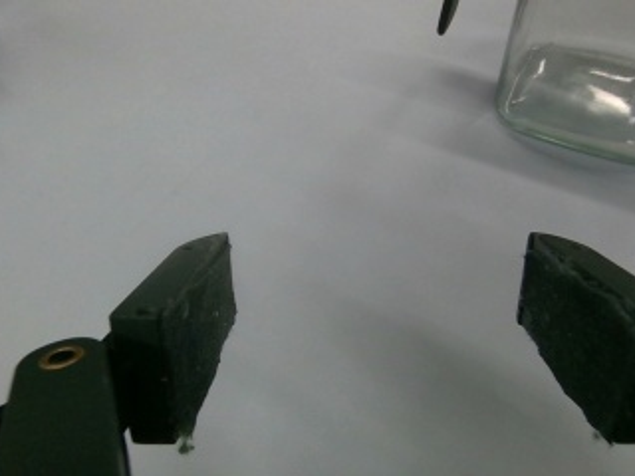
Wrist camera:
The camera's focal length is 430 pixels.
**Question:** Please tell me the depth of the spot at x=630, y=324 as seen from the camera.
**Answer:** about 2.4 inches

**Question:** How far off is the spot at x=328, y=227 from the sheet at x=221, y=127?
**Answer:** about 3.0 inches

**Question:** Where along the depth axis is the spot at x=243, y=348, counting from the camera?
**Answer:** about 5.5 inches

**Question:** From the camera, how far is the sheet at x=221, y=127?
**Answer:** about 7.7 inches

